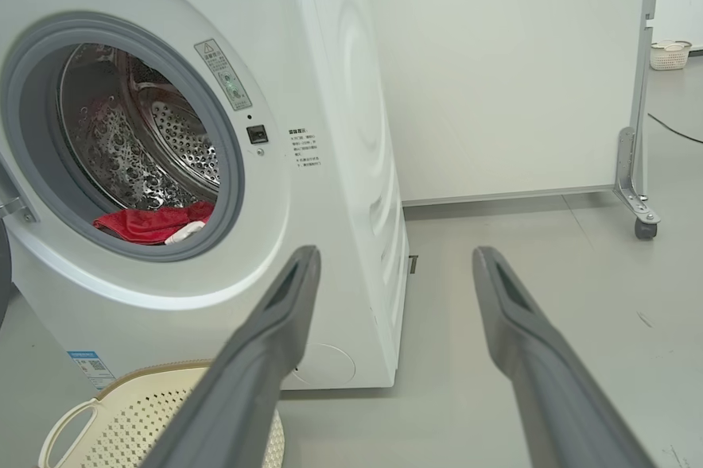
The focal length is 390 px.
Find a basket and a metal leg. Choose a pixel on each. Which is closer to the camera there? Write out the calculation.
Basket: at (135, 406), depth: about 62.3 cm
Metal leg: at (633, 199), depth: about 99.1 cm
Comparison: 62.3 < 99.1
Closer: basket
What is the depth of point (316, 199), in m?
0.480
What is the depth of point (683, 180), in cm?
116.1
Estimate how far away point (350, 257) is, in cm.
52.1
